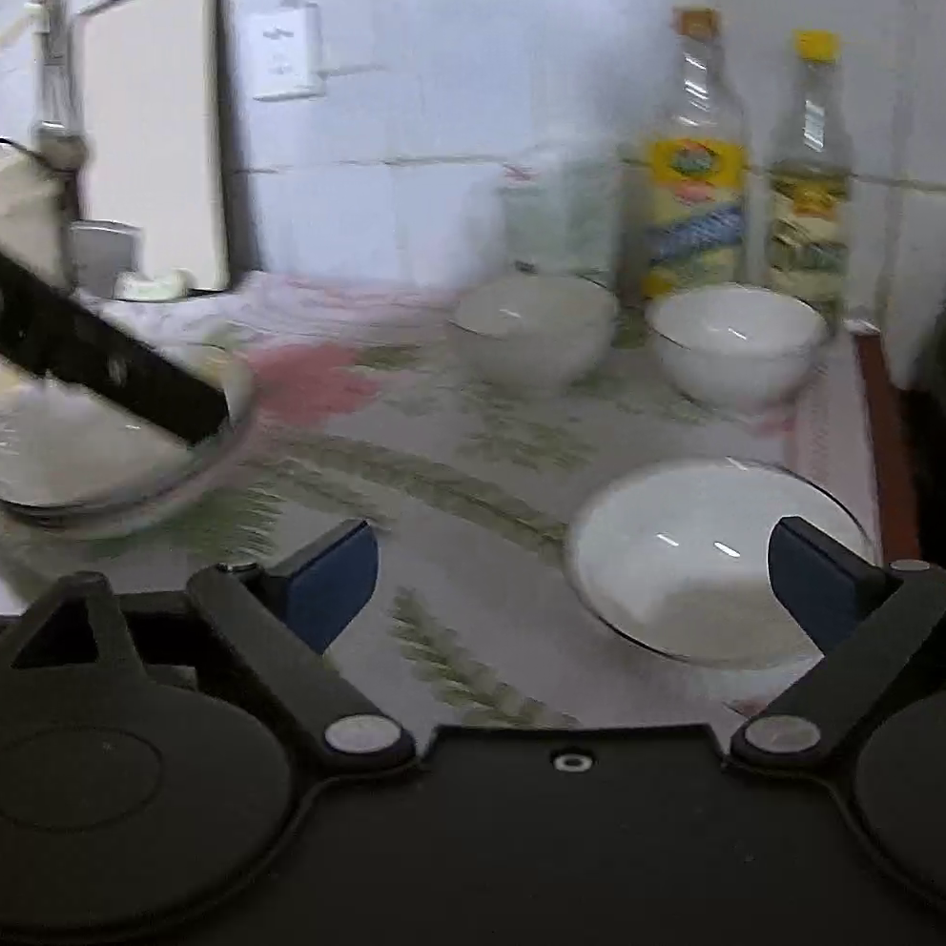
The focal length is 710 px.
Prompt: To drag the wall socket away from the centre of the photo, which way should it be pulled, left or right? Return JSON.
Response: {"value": "left"}

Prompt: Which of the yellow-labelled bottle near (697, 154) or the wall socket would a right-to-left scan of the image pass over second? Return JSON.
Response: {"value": "the wall socket"}

